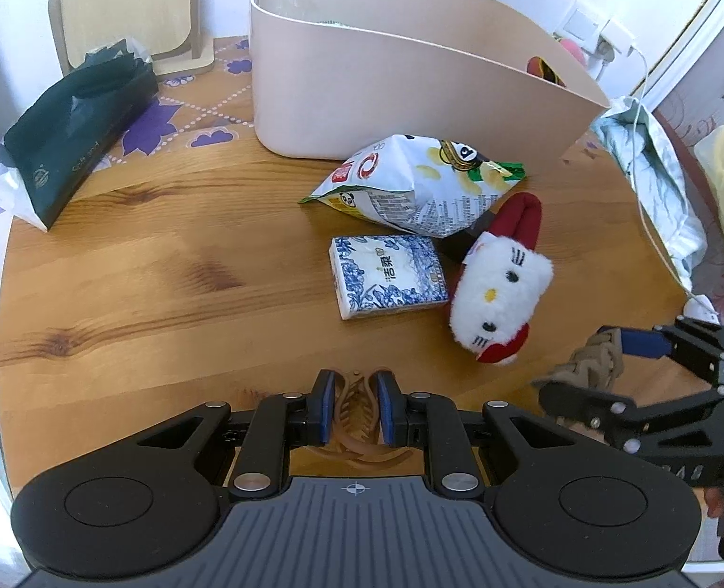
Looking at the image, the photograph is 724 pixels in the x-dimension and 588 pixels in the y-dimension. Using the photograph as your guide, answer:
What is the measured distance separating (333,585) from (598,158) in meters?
0.54

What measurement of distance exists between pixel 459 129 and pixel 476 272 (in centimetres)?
10.8

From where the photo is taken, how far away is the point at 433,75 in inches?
6.63

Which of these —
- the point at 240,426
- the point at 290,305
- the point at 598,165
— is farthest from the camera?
the point at 598,165

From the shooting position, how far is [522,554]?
3.9cm

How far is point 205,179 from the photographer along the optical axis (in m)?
0.22

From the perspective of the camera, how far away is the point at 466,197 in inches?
7.55

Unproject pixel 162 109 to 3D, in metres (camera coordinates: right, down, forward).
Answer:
(-0.172, -0.159, 0.238)

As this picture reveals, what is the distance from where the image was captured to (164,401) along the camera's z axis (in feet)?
0.52

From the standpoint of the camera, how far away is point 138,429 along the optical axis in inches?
5.78

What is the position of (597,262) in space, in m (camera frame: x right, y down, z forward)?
(0.229, -0.029, 0.287)

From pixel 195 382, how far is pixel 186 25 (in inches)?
12.39

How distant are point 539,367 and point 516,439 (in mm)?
175

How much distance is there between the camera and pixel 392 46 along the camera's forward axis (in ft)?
0.48

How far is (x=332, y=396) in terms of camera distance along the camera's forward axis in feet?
0.38

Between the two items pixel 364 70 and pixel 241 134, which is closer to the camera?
pixel 364 70

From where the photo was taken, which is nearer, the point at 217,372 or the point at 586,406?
the point at 586,406
